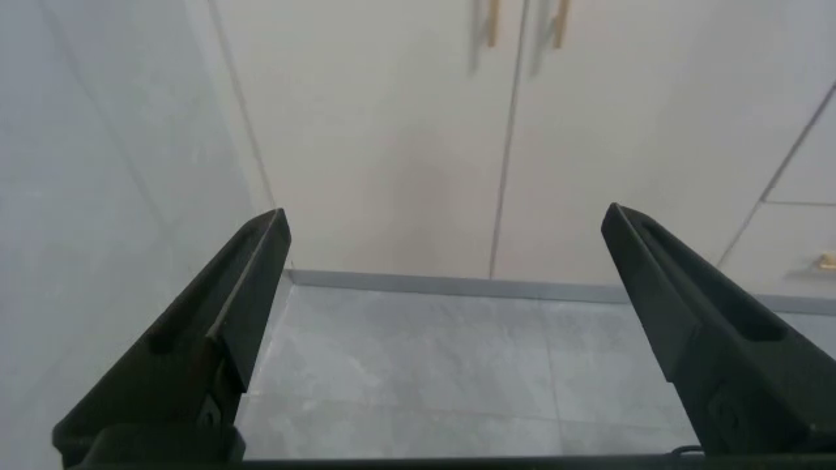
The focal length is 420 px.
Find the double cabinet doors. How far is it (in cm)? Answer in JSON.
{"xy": [524, 144], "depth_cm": 63.5}
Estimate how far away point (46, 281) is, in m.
0.38
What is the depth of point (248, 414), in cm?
75.8
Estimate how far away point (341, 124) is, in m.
0.64
